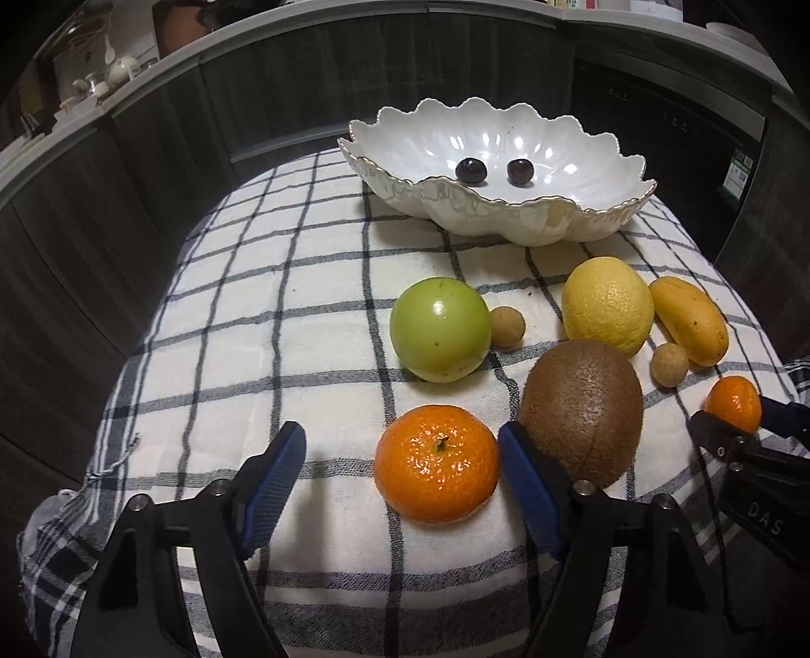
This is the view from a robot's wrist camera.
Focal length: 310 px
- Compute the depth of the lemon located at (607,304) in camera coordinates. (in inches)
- 4.9in
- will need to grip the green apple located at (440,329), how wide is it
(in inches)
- 1.8in
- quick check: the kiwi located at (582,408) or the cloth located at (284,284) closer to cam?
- the kiwi
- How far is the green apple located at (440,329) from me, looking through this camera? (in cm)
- 12.8cm
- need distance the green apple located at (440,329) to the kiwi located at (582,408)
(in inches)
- 2.5in
